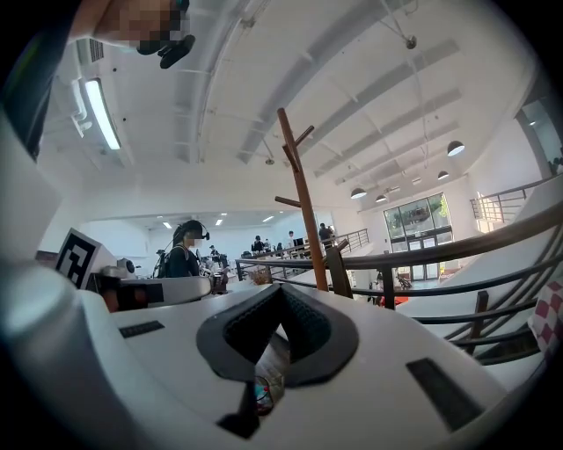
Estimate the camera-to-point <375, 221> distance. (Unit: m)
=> 6.20 m
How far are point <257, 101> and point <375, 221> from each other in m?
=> 7.19 m
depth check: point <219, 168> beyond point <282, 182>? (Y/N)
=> N
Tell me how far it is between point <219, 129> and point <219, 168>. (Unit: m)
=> 1.07 m
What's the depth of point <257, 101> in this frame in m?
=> 1.98 m
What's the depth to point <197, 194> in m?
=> 2.92 m
